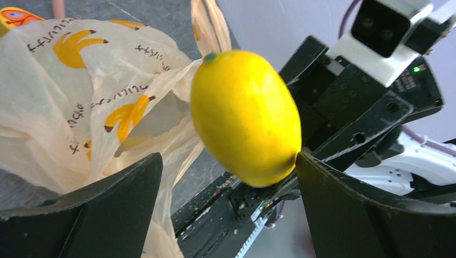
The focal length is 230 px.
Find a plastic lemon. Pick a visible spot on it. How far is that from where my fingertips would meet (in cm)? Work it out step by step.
Where the fingertips would meet: pixel (228, 158), depth ~ 14.9 cm
Plastic lemon: pixel (242, 106), depth ~ 10.8 cm
Forward = object depth - fingertip depth = 10.8 - 14.9 = -4.1 cm
Right of the fingertips ~ 0.7 cm
Down from the fingertips ~ -2.9 cm
Straight-line distance = sqrt(forward**2 + right**2 + down**2) = sqrt((-4.1)**2 + 0.7**2 + (-2.9)**2) = 5.1 cm
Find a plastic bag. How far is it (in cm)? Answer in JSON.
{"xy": [97, 74], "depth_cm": 24.9}
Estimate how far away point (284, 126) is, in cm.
12.2
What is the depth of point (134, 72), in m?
0.27
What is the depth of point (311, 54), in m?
0.20
